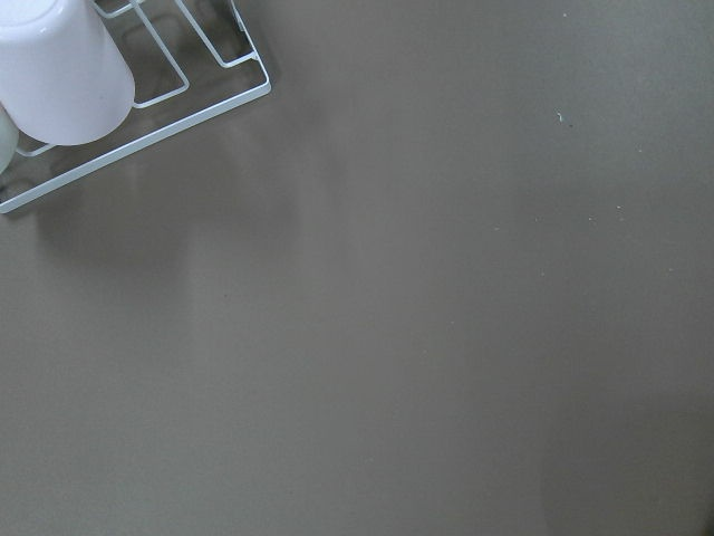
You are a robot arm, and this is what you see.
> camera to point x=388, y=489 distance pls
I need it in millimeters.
380 millimeters
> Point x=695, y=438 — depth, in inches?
15.4 inches
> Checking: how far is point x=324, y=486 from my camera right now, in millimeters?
379 millimeters
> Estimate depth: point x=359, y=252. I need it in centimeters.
39.8 centimeters
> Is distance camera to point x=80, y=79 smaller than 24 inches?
Yes
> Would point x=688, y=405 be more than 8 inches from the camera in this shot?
Yes
